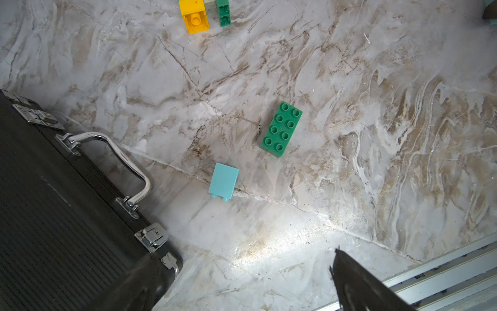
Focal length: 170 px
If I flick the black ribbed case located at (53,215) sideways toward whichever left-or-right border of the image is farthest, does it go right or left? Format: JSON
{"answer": "right"}
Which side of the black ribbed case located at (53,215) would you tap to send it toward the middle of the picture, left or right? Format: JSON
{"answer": "left"}
